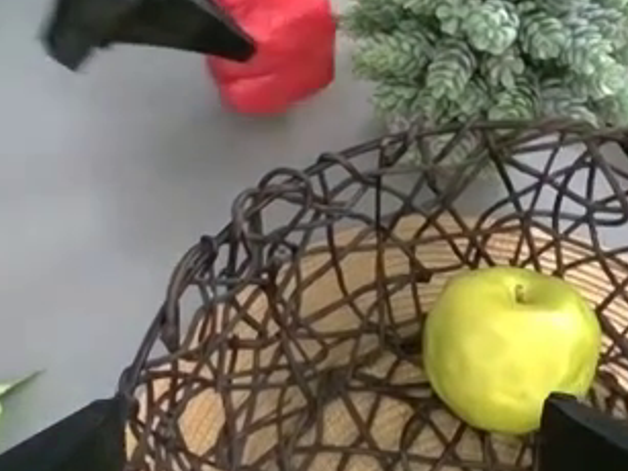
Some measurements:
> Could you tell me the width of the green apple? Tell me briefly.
The estimated width of the green apple is 2.8in.
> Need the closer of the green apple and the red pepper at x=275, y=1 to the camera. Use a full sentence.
Out of the green apple and the red pepper at x=275, y=1, closest to the camera is the green apple.
